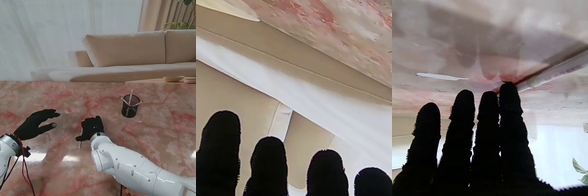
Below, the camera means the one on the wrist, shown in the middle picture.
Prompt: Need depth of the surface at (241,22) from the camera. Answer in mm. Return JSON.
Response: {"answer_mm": 653}

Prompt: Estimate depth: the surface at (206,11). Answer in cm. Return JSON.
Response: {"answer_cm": 68.6}

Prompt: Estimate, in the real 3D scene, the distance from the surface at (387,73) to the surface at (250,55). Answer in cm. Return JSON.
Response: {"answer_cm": 26.4}

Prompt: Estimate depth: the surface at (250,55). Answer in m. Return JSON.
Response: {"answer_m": 0.607}

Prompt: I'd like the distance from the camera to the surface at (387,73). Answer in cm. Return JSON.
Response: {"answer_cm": 49.9}

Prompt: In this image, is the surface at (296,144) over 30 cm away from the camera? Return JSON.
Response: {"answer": true}

